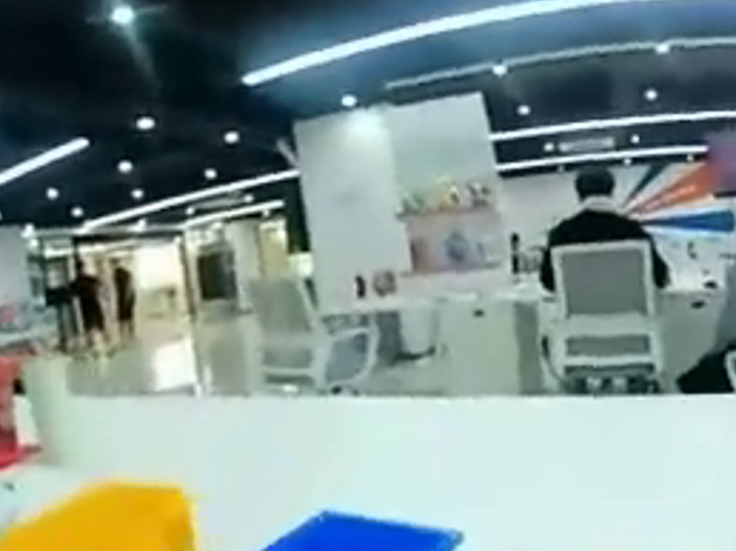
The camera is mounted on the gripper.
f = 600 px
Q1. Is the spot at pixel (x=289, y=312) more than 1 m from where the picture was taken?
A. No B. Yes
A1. B. Yes

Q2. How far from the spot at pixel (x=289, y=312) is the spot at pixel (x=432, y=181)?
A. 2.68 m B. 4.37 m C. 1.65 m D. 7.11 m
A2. C. 1.65 m

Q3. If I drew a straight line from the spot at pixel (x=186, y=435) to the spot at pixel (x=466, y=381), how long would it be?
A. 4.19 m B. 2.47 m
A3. B. 2.47 m

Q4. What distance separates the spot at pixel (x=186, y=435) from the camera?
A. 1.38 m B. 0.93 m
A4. B. 0.93 m

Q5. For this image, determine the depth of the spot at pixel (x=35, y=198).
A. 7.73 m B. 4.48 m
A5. B. 4.48 m

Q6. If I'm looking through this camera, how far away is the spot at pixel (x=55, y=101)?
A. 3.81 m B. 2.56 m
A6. A. 3.81 m

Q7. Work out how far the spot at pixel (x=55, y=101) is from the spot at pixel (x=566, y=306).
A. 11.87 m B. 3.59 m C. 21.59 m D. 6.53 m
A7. B. 3.59 m

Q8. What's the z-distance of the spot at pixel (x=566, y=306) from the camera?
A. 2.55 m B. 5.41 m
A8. A. 2.55 m

